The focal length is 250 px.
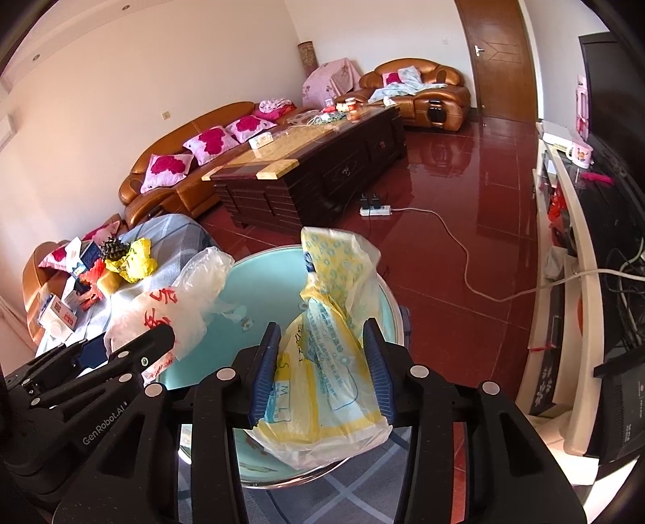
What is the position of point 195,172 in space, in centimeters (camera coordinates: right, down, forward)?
(-110.8, -82.3, 192.9)

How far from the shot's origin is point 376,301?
132 mm

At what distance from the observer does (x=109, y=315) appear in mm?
265

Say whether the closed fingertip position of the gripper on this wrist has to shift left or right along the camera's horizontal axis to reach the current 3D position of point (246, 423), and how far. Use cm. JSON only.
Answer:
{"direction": "left", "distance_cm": 2.3}

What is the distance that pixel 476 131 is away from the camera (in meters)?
1.947

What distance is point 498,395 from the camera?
0.056m

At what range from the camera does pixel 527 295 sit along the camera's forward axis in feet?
2.240

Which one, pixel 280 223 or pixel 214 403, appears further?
pixel 280 223

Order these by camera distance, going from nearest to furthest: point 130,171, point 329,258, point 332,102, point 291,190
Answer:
point 329,258
point 291,190
point 332,102
point 130,171

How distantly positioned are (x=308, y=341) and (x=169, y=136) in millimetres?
2928

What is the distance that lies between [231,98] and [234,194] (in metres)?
2.246

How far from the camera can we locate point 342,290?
0.127 meters

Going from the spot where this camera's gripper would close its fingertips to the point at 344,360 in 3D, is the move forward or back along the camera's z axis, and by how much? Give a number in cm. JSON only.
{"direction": "back", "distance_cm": 2.5}

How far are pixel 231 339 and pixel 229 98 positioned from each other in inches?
132.83

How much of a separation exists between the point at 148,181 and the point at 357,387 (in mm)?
2479

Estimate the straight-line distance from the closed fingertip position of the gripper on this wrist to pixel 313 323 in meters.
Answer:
0.018

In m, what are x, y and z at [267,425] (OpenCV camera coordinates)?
(-0.022, 0.070, 0.091)

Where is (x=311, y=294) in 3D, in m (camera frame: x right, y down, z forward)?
(-0.004, 0.015, 0.120)

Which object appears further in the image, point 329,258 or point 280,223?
point 280,223

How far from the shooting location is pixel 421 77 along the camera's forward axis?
2.075m

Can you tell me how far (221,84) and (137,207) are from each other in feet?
6.744

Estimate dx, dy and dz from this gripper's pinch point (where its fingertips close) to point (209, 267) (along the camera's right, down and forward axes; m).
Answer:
(-0.087, -0.035, 0.054)

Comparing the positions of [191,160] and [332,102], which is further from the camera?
[191,160]

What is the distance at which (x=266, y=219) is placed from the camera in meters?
1.321

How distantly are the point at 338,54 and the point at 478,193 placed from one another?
3.370 m

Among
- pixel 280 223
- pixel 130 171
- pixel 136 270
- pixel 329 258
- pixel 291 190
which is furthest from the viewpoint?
pixel 130 171

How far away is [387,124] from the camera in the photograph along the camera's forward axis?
1474 mm
